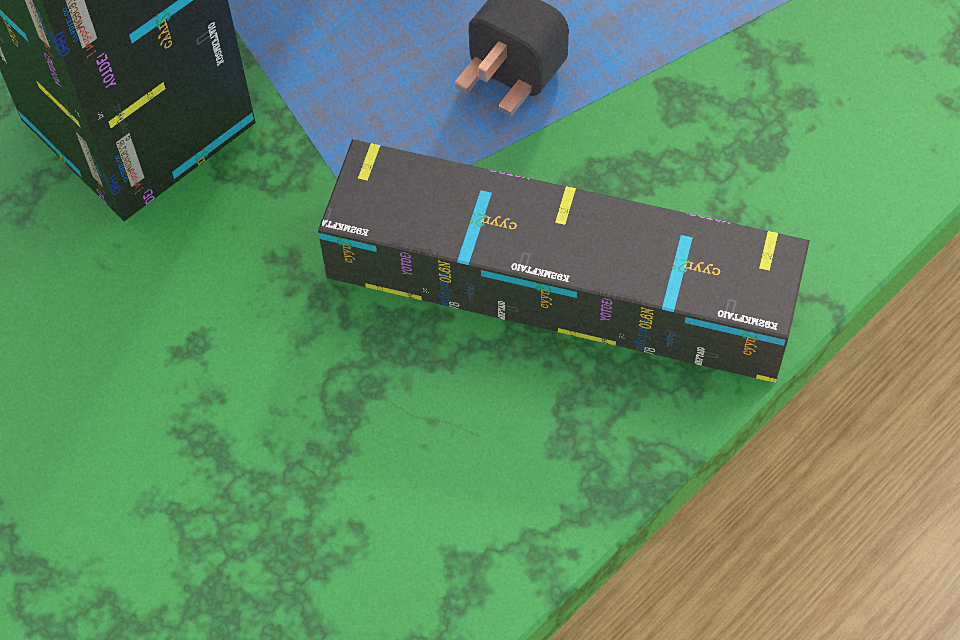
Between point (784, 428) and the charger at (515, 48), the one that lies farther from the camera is point (784, 428).
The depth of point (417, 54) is 29.7 inches.
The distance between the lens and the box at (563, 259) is 25.9 inches.
